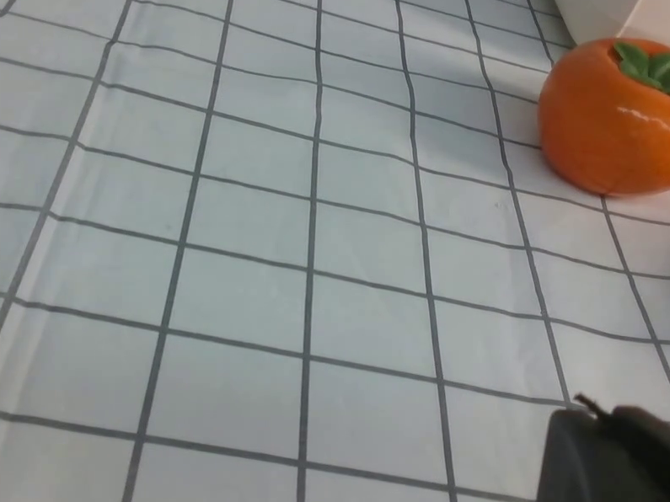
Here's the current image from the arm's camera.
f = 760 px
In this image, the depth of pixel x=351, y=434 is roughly 23.6 cm.
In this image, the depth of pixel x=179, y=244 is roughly 26.9 cm.
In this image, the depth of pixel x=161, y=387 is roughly 22.5 cm.
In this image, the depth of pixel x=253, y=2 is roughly 41.5 cm.
